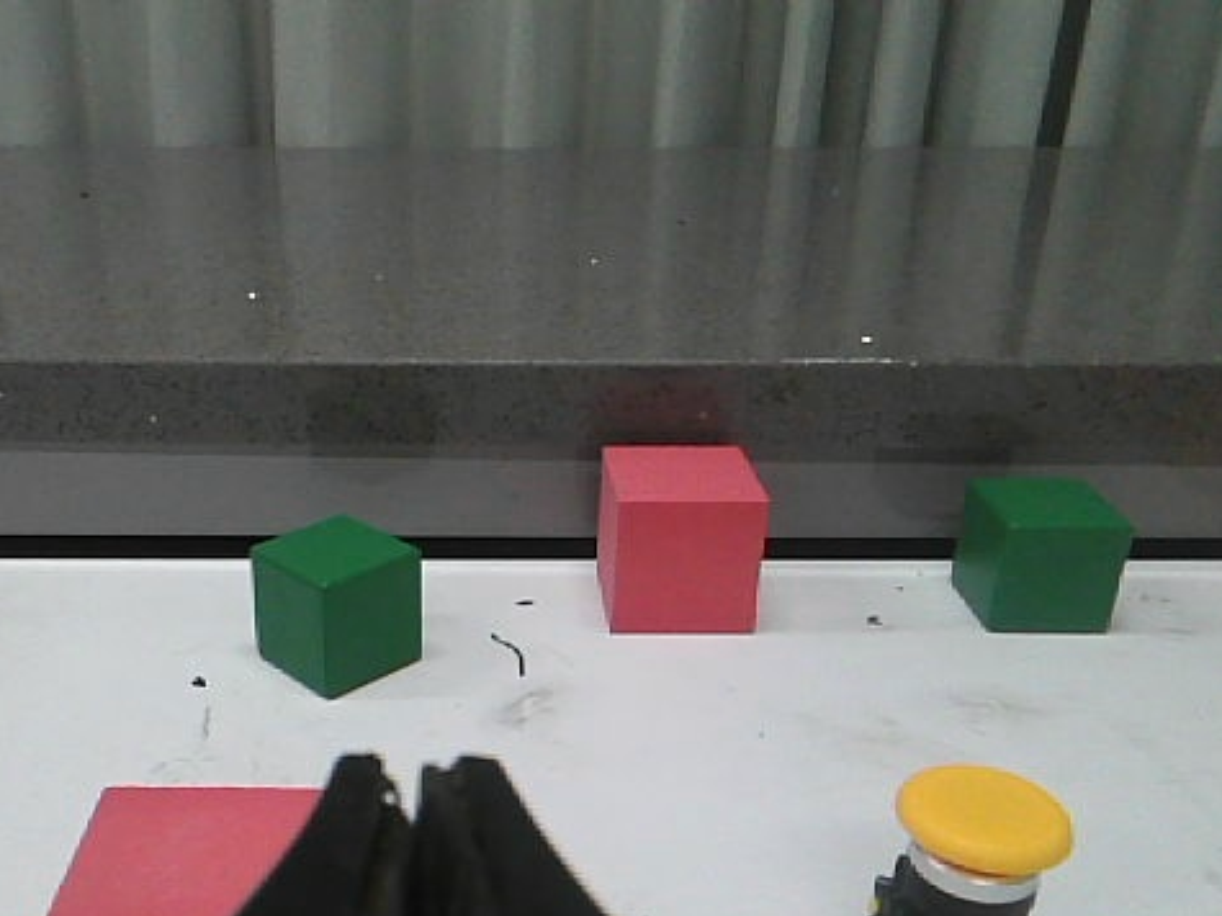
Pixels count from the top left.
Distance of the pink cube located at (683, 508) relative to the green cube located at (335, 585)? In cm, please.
14.1

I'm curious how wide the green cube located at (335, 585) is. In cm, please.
6.4

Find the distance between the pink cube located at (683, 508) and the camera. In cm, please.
49.4

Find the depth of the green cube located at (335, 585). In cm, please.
46.0

